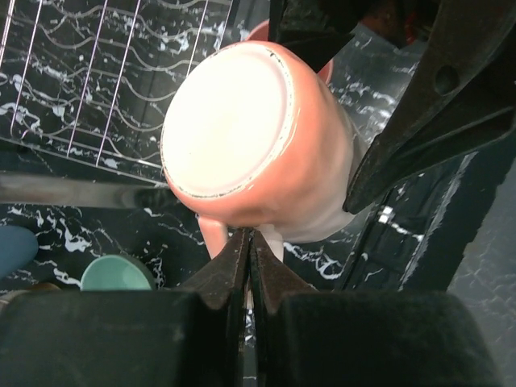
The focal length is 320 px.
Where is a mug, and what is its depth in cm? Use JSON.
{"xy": [262, 151], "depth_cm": 11.9}
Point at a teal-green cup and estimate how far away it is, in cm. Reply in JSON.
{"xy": [111, 272], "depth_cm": 41.7}
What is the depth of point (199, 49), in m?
0.419
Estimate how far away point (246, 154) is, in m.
0.124
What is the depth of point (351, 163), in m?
0.155
